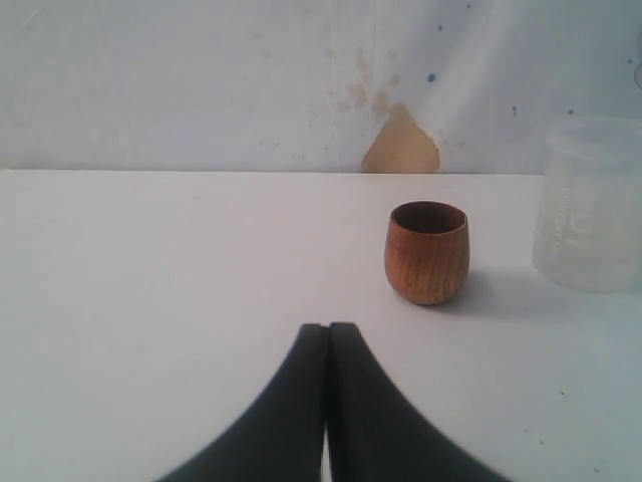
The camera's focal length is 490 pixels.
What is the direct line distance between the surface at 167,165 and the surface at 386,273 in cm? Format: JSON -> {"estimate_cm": 45.2}
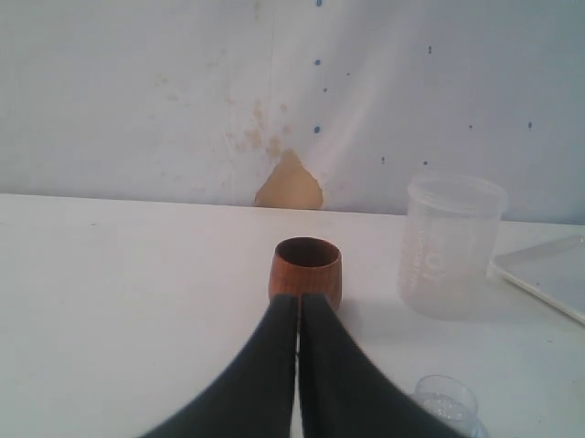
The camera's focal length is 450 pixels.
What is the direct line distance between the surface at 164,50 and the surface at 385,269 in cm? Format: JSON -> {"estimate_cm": 44.5}
